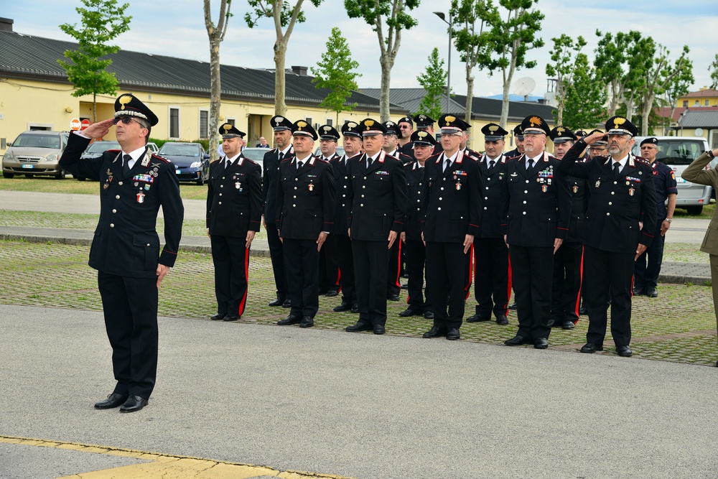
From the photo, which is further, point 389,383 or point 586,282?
point 586,282

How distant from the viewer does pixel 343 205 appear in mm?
11625

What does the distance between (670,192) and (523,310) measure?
458 centimetres

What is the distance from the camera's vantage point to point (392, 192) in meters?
9.62

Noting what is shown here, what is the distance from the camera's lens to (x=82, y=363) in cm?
742

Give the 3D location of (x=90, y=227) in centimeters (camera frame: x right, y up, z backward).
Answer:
(-579, 26, -1919)

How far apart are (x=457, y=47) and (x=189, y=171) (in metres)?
18.0

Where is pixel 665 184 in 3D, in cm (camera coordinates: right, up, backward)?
(431, 77, -1252)

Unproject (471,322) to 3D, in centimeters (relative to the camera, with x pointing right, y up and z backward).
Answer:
(131, -96, -1036)

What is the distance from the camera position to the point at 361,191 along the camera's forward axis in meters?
9.68

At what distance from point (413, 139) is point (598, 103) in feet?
230

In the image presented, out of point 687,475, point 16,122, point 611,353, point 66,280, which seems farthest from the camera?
point 16,122

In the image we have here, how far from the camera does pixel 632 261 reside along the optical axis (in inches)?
336

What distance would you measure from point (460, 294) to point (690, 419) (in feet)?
10.9

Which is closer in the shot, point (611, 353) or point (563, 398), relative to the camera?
point (563, 398)

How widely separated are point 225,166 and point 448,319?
3178 mm

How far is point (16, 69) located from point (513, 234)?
132 ft

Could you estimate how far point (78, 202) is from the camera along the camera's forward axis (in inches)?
1021

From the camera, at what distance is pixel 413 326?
9977 millimetres

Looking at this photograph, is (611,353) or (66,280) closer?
(611,353)

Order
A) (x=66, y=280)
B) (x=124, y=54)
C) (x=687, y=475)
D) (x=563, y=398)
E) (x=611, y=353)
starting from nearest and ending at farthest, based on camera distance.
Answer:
(x=687, y=475), (x=563, y=398), (x=611, y=353), (x=66, y=280), (x=124, y=54)

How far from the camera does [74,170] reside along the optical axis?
21.0ft

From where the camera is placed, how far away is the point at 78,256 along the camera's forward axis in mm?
15195
